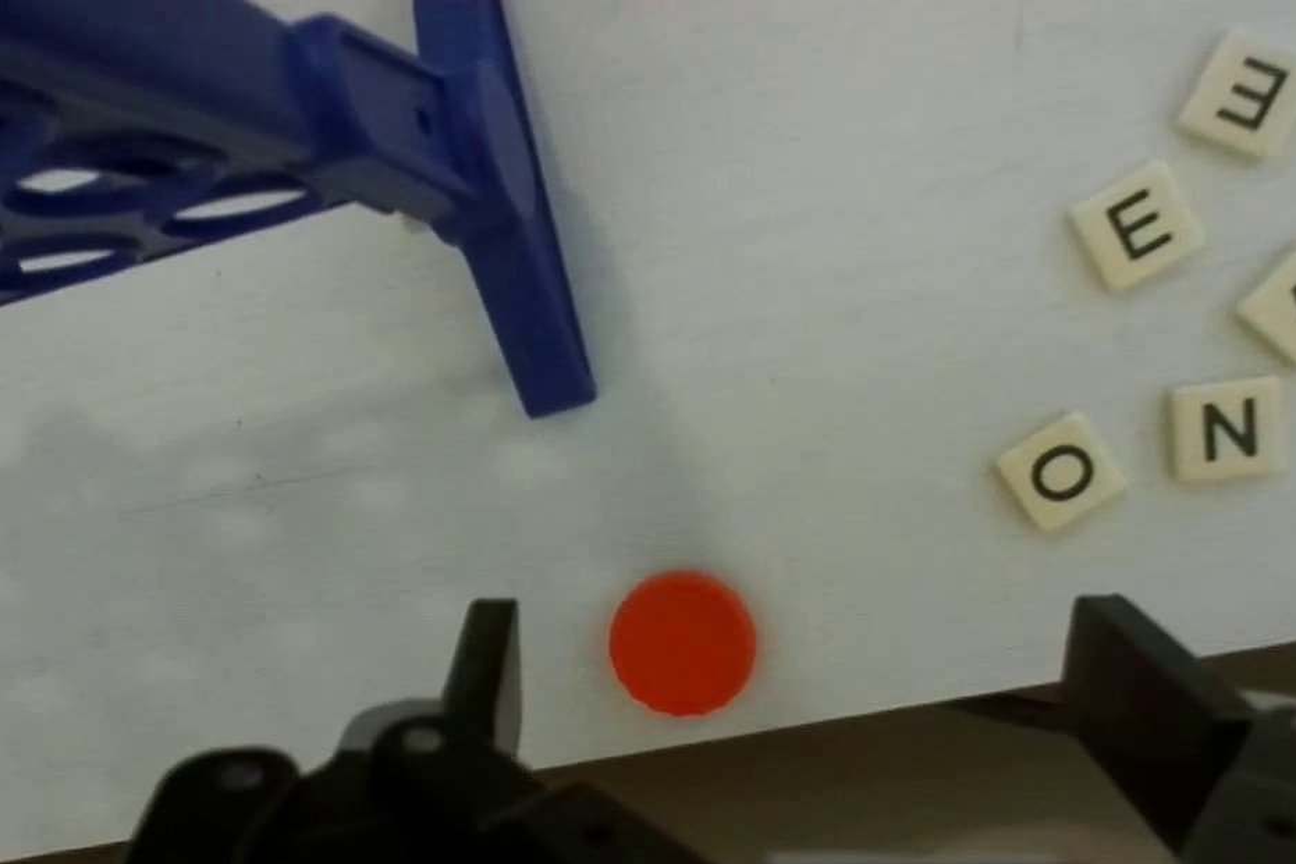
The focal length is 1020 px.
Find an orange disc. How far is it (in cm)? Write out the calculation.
Position in the image: (684, 628)
Endpoints: (610, 644), (755, 644)
Apparent span = 755 − 610 = 145 px
Real span ≈ 3.1 cm
Depth = focal length × real span ÷ apparent span = 1020 × 3.1 ÷ 145 = 21.8 cm
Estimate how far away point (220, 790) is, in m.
0.10
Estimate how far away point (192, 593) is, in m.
0.25
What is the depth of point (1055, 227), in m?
0.20
